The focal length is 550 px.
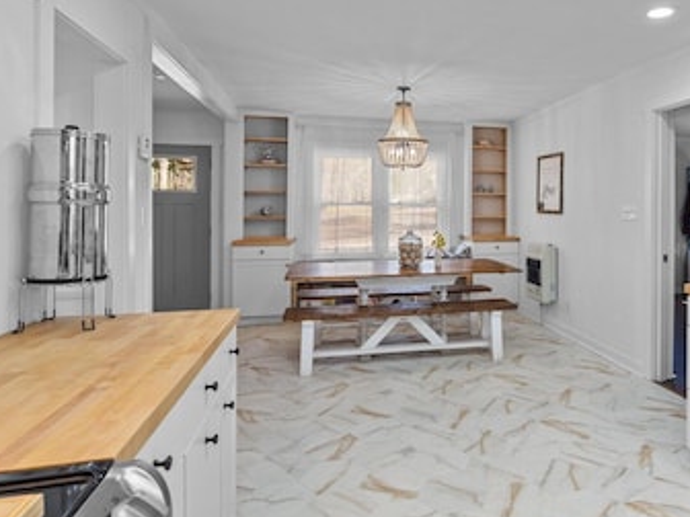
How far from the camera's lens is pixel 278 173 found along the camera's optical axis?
6775 millimetres

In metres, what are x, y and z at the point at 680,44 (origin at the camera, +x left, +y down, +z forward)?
(-2.19, -1.41, 3.13)

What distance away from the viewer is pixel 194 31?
366cm

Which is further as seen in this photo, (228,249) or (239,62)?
(228,249)

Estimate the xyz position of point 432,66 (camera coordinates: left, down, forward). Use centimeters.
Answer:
(-69, -150, 413)

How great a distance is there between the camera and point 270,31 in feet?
11.7

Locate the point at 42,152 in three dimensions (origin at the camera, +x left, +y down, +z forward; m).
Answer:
(0.93, -0.35, 1.99)

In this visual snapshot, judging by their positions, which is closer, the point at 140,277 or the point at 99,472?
the point at 99,472

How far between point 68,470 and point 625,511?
2.10 metres

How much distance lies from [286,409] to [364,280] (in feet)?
4.19

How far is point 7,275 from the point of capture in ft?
6.54

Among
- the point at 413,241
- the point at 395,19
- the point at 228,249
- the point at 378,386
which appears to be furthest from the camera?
the point at 228,249

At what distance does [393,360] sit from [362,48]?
2.47m

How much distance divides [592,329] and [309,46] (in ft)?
10.8

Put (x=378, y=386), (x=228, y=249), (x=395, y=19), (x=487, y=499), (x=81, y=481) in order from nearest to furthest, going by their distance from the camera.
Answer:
(x=81, y=481), (x=487, y=499), (x=395, y=19), (x=378, y=386), (x=228, y=249)

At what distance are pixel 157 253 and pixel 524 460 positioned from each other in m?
4.97

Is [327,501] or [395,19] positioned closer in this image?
[327,501]

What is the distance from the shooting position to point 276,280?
6.28 m

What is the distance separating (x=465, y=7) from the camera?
286cm

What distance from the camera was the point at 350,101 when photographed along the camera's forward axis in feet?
18.4

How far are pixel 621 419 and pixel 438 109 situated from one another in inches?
155

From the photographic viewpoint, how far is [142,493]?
0.98 m

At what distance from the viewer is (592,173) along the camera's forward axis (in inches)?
179
